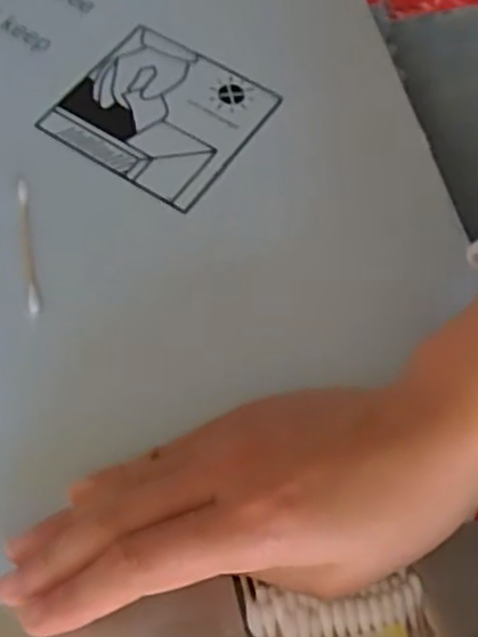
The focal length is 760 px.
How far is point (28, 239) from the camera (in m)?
0.34
